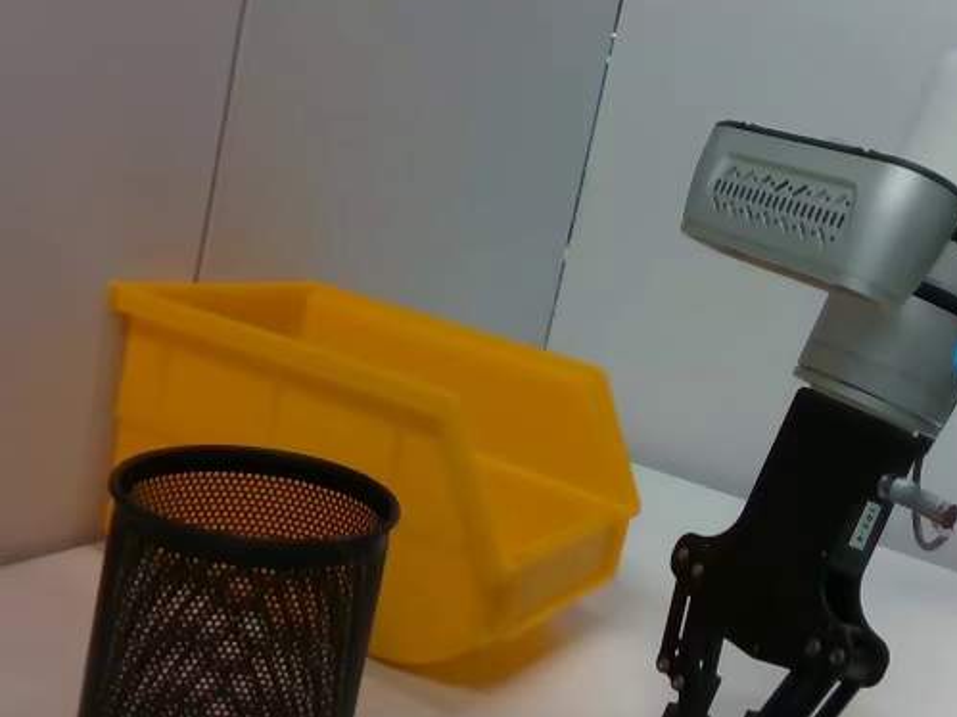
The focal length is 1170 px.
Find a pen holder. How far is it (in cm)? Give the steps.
Pixel: (233, 616)
Edges: (98, 588), (370, 626)
Apparent size = √((370 - 98)² + (626 - 588)²) = 275 px
True size ≈ 7.6 cm
Distance from the camera = focal length × true size / apparent size = 1170 × 7.6 / 275 = 32.3 cm
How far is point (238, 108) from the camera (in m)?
0.567
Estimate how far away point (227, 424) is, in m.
0.503
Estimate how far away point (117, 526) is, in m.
0.318
